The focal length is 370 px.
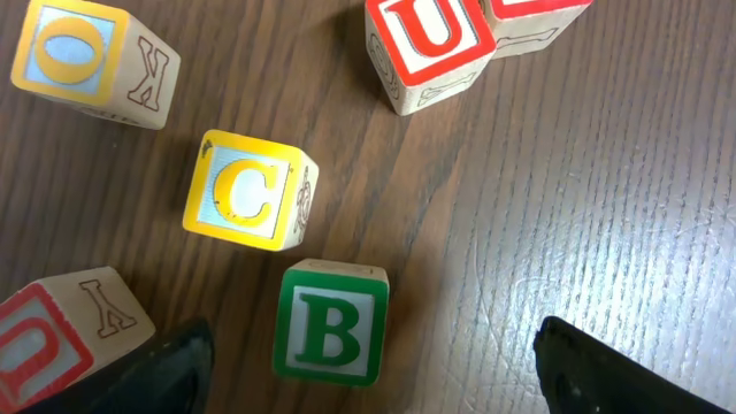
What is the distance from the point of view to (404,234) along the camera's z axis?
13.6 cm

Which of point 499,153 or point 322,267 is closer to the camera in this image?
point 322,267

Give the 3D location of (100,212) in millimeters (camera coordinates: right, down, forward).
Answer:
(-100, 2, 137)

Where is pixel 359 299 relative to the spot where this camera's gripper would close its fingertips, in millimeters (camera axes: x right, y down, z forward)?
(-2, -8, 9)

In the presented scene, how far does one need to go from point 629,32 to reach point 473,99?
0.064 m

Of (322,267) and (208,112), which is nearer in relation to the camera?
(322,267)

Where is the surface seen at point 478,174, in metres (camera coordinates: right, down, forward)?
(0.039, -0.012, 0.136)

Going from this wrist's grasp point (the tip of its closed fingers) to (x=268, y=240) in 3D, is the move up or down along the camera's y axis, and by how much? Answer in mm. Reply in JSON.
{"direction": "up", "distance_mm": 24}

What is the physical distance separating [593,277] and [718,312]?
46 millimetres

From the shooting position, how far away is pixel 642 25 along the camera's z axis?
0.138 m

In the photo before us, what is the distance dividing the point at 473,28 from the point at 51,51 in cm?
12.3

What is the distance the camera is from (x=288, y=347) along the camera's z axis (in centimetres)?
10.3

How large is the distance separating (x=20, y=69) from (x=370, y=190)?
0.112 m

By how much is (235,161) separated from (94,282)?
6.7cm

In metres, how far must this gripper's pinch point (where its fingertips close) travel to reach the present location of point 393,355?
0.044

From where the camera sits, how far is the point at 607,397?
0.064 m

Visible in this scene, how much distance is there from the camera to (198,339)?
0.294 ft

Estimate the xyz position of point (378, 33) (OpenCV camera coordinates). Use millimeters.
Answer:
(2, -51, 109)

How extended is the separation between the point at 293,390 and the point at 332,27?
134mm

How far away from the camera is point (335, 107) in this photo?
0.453 feet

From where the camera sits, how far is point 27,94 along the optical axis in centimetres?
14.0

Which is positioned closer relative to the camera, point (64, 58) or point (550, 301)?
point (64, 58)

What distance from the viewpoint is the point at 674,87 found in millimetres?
137

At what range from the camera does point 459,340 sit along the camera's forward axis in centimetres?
13.4

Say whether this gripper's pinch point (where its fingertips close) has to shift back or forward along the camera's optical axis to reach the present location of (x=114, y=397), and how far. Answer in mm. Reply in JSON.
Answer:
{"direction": "back", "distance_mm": 32}
